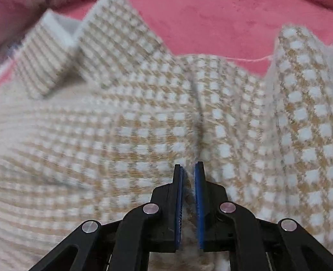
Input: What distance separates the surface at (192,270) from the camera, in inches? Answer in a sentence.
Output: The surface at (192,270) lies at roughly 3.5 in from the camera.
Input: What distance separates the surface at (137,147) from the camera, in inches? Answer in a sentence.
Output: The surface at (137,147) lies at roughly 5.1 in from the camera.
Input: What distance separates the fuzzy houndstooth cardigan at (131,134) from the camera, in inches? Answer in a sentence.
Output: The fuzzy houndstooth cardigan at (131,134) lies at roughly 5.3 in from the camera.
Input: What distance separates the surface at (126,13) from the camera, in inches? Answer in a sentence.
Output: The surface at (126,13) lies at roughly 6.9 in from the camera.
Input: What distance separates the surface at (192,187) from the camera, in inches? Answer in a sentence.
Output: The surface at (192,187) lies at roughly 4.3 in from the camera.
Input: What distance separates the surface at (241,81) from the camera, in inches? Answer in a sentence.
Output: The surface at (241,81) lies at roughly 5.6 in from the camera.
